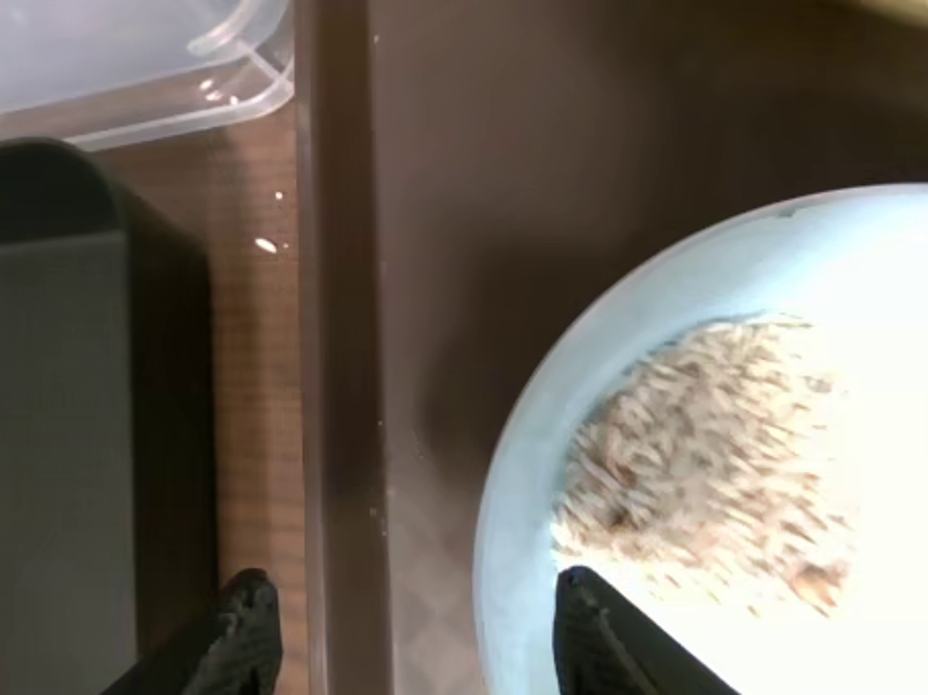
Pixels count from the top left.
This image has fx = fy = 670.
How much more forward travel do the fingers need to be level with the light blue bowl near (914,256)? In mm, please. 34
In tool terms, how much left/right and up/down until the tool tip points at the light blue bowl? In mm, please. 83 to the right, 42 up
